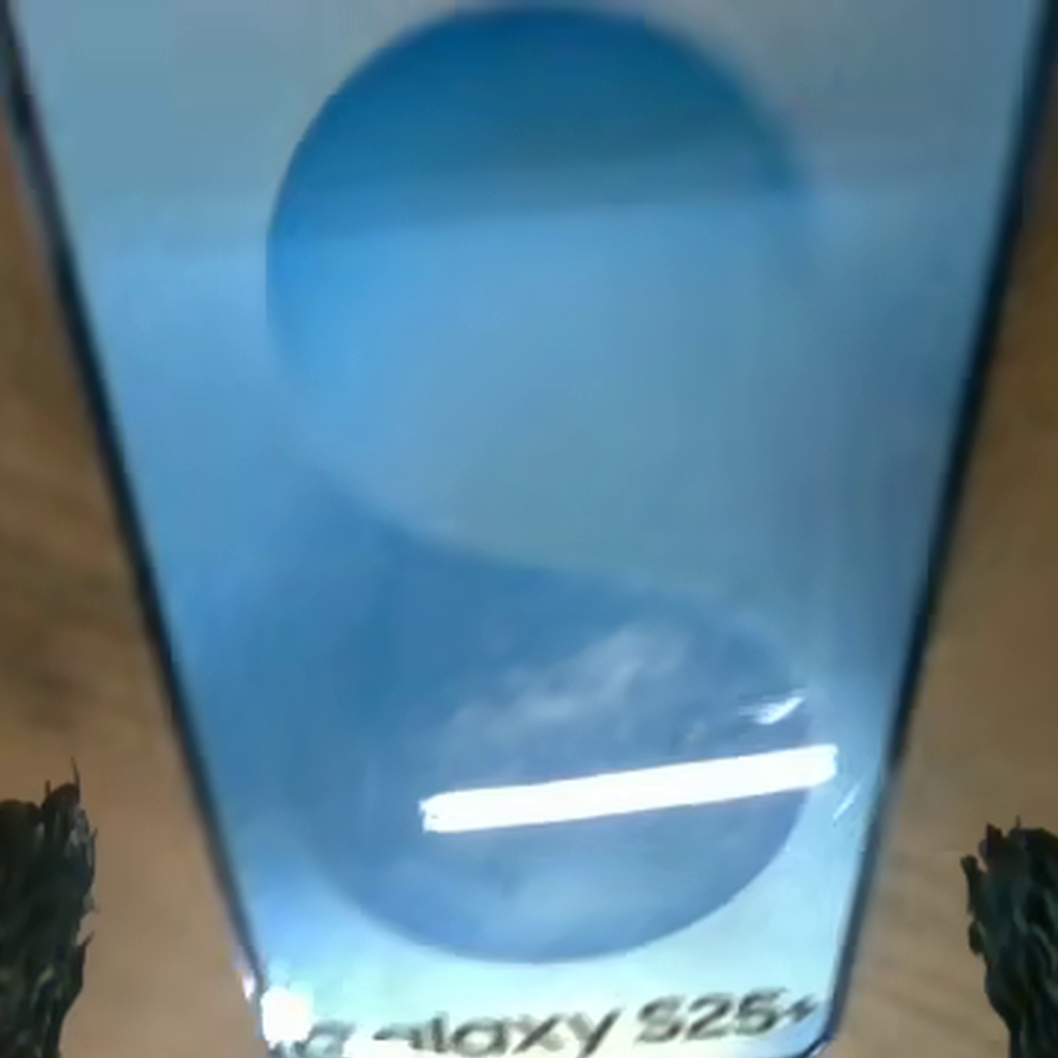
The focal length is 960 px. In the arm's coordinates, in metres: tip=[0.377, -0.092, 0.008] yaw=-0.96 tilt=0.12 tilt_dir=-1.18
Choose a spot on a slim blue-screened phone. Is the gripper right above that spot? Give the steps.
Slim blue-screened phone: pixel (524, 444)
Going straight down, the gripper lands at: (531, 797)
Gap right in the picture ~ -0.001 m
Gap up in the picture ~ 0.041 m
Picture right, in the arm's axes = (cos(yaw), sin(yaw)) = (cos(-0.96), sin(-0.96)) = (0.574, -0.819)
Picture up, in the arm's axes = (-sin(yaw), cos(yaw)) = (0.819, 0.574)
Move = gap right * picture right + gap up * picture up = -0.001 * (0.574, -0.819) + 0.041 * (0.819, 0.574) = (0.033, 0.024) m
New position = tip + move = (0.377, -0.092) + (0.033, 0.024) = (0.410, -0.068) m
Distance to move = sqrt(0.033**2 + 0.024**2) = 0.041 m
Lined up (within 0.02 m)? 0.041 >= 0.02, so no
